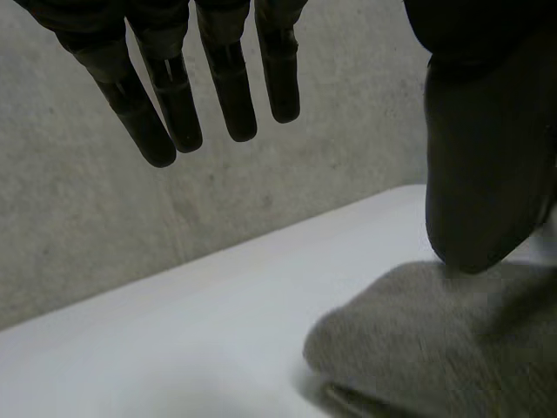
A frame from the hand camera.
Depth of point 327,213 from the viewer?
839 millimeters
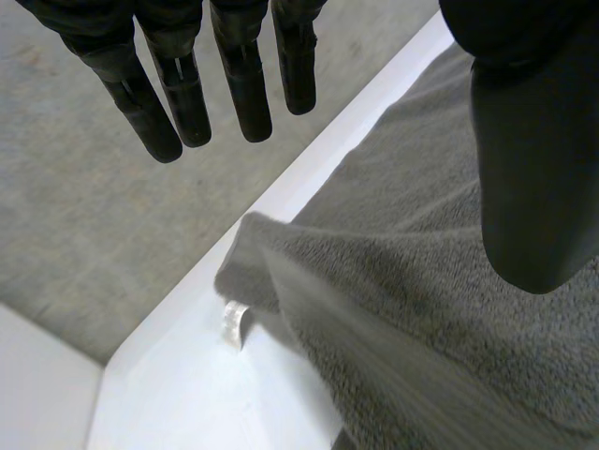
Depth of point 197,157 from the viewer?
672 millimeters
